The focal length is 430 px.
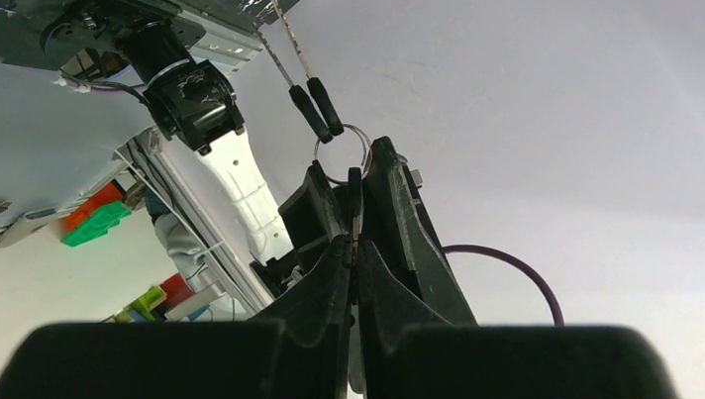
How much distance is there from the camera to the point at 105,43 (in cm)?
45.8

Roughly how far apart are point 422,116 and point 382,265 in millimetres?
639

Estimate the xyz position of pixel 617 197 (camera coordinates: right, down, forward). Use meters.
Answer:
(0.436, -0.003, 0.692)

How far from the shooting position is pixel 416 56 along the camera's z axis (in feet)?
2.31

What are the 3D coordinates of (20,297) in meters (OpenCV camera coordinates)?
(-1.798, 0.530, 2.325)

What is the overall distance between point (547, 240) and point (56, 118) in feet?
2.48

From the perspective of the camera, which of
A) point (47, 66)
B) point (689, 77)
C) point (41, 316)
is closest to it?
point (47, 66)

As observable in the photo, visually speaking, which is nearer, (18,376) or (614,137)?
(18,376)

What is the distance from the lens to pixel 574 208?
0.71 m

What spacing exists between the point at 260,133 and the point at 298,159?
8.5 centimetres

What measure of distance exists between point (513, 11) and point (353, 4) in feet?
0.84

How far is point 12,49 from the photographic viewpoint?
1.278 feet

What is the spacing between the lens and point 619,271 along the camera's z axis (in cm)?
70.9

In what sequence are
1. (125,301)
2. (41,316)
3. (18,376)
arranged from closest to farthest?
(18,376)
(41,316)
(125,301)

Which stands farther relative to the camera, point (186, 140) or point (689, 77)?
point (689, 77)

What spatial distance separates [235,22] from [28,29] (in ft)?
0.95

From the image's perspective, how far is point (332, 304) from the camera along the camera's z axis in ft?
0.29

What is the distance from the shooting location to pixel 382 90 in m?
0.72

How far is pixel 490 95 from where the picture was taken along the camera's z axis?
0.70 metres

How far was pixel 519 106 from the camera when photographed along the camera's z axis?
0.69m

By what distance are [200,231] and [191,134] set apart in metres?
0.39

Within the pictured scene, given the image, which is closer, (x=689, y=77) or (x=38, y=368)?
(x=38, y=368)

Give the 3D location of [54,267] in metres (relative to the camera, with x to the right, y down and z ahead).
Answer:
(-1.753, 0.402, 2.529)
